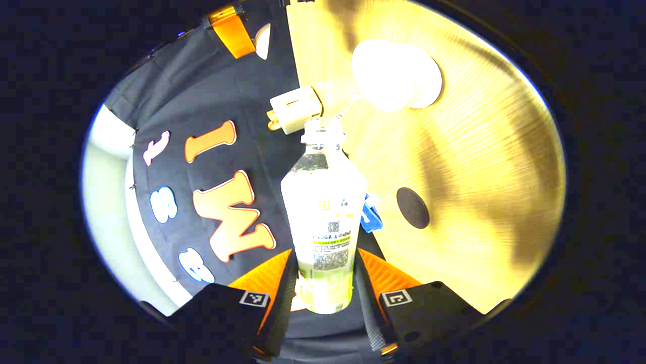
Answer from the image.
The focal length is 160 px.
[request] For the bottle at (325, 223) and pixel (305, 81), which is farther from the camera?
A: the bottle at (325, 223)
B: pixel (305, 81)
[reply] B
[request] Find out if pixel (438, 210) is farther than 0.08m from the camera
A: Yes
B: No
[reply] A
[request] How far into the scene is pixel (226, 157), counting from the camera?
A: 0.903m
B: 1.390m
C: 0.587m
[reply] C
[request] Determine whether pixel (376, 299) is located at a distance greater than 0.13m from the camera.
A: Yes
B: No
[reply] B
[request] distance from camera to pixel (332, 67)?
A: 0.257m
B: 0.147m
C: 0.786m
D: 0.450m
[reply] A
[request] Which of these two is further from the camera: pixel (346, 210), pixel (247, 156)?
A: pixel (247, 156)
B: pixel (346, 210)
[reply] A
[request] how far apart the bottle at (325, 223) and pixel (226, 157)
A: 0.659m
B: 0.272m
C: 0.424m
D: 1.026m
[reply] A
